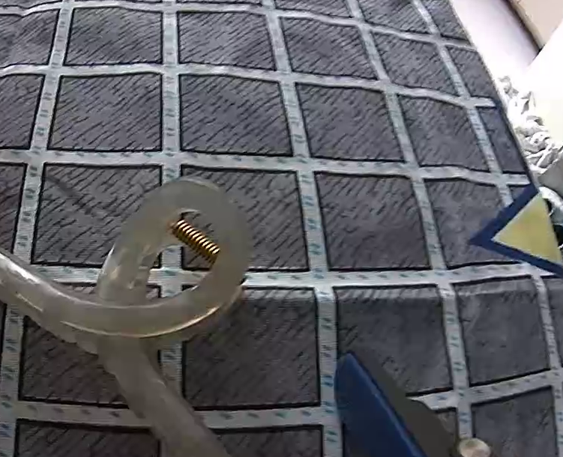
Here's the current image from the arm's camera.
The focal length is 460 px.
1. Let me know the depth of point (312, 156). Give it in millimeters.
around 153 millimeters
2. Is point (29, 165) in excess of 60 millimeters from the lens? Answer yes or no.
yes
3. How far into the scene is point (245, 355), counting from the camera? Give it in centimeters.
around 11.9 centimeters
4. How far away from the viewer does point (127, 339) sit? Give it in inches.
around 3.5 inches
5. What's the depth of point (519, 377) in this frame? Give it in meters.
around 0.133 meters
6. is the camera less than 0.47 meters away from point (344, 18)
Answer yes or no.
yes
